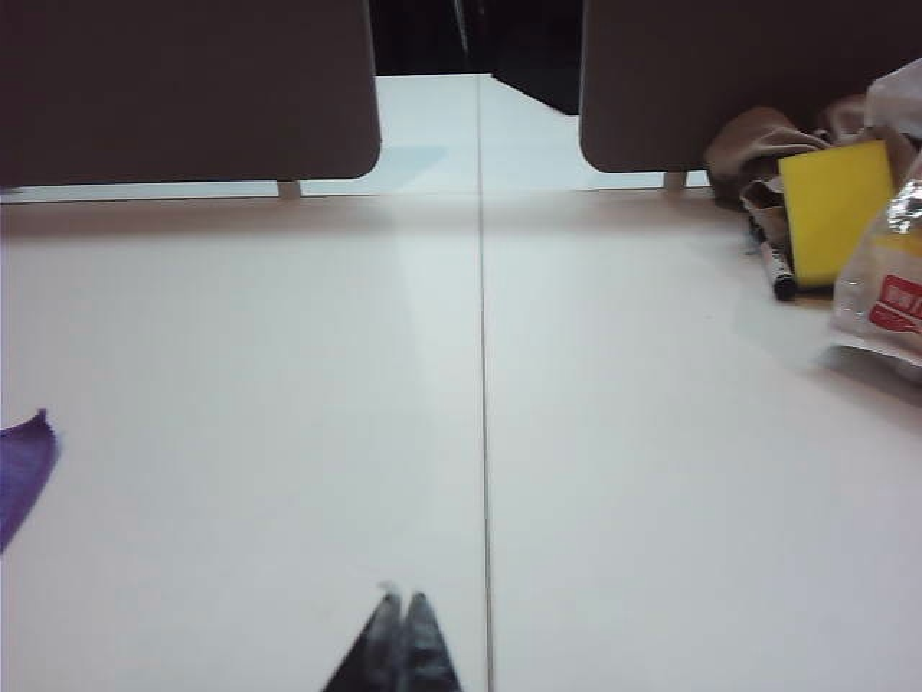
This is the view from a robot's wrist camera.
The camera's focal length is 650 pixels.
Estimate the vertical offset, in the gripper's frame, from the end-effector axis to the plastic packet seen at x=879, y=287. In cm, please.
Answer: 8.4cm down
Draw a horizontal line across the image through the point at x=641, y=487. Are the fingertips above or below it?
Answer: below
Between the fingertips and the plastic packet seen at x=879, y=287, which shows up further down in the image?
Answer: the fingertips
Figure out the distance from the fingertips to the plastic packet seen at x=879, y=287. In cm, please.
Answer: 36.9cm
